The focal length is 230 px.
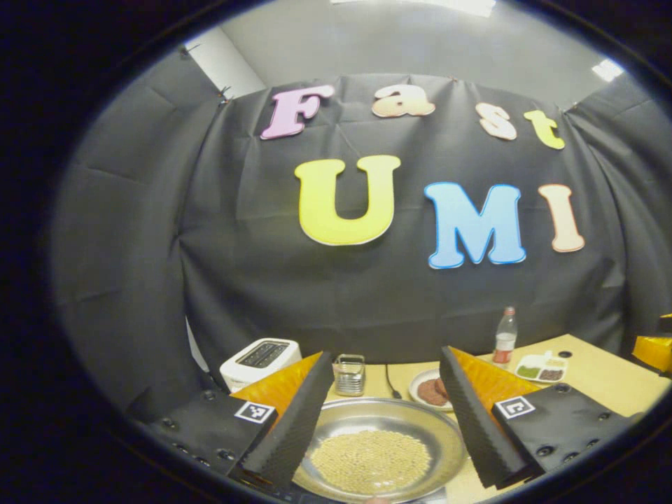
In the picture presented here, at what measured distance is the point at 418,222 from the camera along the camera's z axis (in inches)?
25.79

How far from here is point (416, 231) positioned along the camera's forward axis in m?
0.654

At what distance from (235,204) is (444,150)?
0.791 m

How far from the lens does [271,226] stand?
732 mm

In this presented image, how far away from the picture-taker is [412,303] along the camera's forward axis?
2.118ft

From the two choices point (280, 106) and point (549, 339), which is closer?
point (549, 339)

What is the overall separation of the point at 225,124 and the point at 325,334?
46.00 inches

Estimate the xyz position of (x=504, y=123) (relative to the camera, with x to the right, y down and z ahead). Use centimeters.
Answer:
(69.8, -67.0, 61.4)

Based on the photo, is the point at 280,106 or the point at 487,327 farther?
the point at 280,106

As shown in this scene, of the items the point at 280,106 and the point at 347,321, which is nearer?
the point at 347,321

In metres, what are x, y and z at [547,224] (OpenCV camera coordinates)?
(0.758, -0.125, 0.534)

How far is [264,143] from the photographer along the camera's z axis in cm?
79.0

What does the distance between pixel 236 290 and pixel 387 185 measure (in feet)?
2.163

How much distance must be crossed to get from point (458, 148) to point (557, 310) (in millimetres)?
808

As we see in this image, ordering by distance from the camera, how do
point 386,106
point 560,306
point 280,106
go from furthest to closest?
point 280,106, point 386,106, point 560,306

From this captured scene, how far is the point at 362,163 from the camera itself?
27.63 inches

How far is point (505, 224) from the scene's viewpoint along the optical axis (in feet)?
1.921

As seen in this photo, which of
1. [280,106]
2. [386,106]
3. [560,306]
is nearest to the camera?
[560,306]

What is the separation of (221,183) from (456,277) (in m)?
0.952

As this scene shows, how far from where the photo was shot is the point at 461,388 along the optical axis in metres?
0.070

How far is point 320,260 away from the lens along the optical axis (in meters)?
0.698

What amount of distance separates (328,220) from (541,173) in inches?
34.50

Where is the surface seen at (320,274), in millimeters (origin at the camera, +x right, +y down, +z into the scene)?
(-48, 80, 697)
